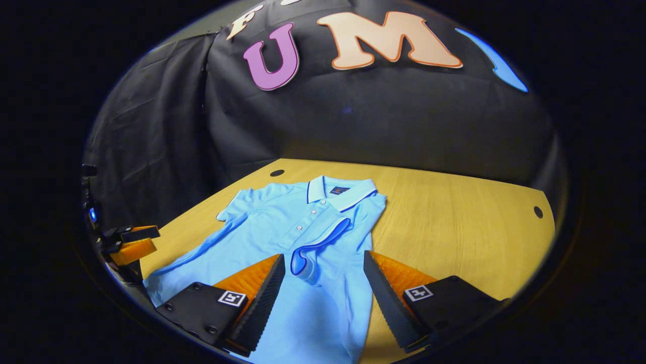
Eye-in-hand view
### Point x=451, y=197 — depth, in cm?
27.7 centimeters

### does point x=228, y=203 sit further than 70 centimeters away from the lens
no

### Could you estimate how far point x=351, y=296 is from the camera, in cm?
15.0 centimeters

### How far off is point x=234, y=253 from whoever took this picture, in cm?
24.3 centimeters

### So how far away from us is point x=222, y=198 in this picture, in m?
0.445 meters

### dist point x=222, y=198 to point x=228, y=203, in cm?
5.6 centimeters

